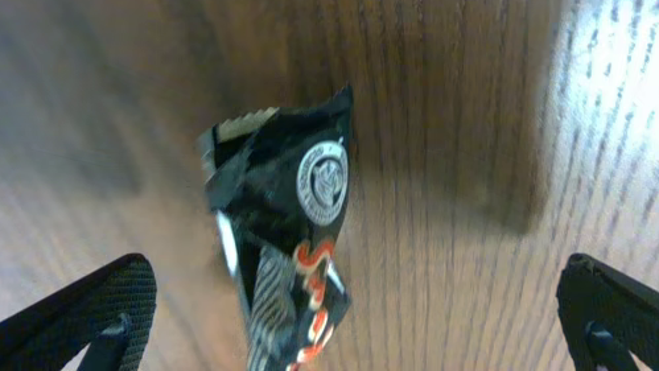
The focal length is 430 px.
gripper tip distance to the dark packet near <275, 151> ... 3.9 cm.
